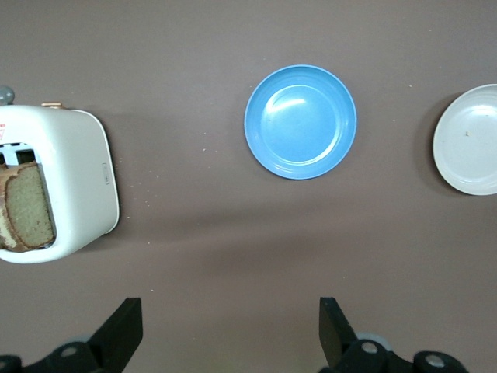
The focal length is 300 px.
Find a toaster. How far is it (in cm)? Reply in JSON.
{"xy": [52, 135], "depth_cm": 40.4}
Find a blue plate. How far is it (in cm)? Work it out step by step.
Position in the image: (300, 116)
Endpoints: (300, 65), (300, 179)
Size in pixels = 179 - 65 = 114 px
True size ≈ 19.9 cm
Depth = focal length · true size / size in pixels = 300 · 19.9 / 114 = 52.4 cm
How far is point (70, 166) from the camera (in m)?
0.426
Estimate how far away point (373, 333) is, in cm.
62.4
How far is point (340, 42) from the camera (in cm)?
53.0
